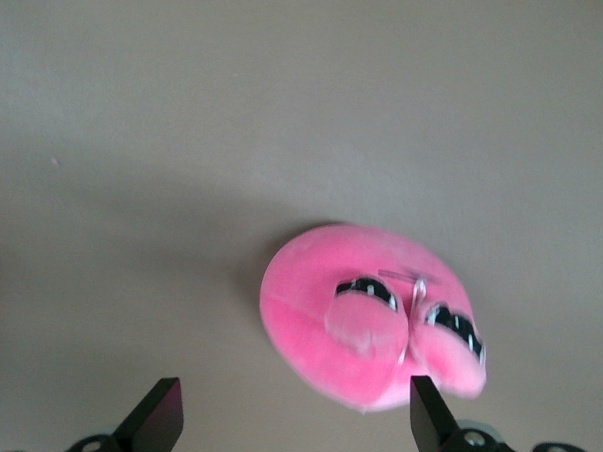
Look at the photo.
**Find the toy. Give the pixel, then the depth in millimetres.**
(365, 315), 215 millimetres

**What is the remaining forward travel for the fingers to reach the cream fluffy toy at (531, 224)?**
I can't answer that: there isn't a cream fluffy toy in the photo.

